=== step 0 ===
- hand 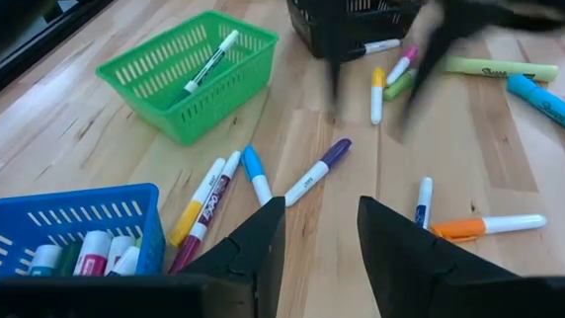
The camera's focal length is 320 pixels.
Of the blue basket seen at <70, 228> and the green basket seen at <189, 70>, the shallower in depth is the blue basket.
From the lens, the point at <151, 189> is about 214 mm away.
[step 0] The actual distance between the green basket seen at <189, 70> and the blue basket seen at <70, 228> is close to 219 mm.
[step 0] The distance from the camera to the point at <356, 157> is 293 mm.
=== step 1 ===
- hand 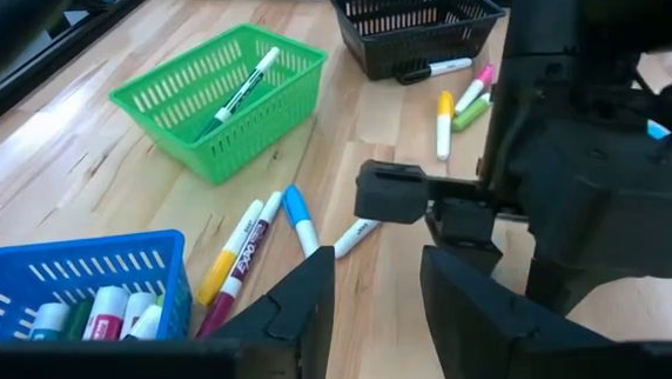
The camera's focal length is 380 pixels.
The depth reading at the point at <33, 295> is 227 mm.
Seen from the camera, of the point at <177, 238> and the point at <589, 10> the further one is the point at <177, 238>.
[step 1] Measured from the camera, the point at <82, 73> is 447 mm away.
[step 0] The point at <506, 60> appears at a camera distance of 374 mm.
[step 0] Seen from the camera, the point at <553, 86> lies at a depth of 340 mm.
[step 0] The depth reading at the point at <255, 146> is 311 mm.
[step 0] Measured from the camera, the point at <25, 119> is 359 mm away.
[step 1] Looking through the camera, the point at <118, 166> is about 338 mm away.
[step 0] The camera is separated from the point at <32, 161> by 317 mm.
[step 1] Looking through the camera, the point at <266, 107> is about 303 mm away.
